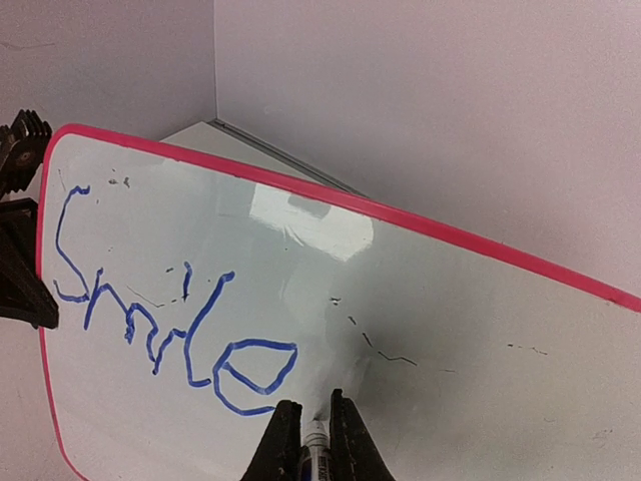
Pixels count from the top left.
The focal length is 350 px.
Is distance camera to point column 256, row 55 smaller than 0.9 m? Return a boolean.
True

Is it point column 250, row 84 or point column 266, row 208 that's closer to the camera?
Point column 266, row 208.

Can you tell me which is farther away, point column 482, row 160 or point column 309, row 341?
Point column 482, row 160.

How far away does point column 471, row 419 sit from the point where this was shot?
0.126 m.

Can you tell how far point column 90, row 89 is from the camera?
0.455 m.

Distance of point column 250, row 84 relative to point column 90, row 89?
0.298 m.

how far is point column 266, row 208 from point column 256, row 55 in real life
0.542 m.

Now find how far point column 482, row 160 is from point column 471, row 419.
0.371 m.

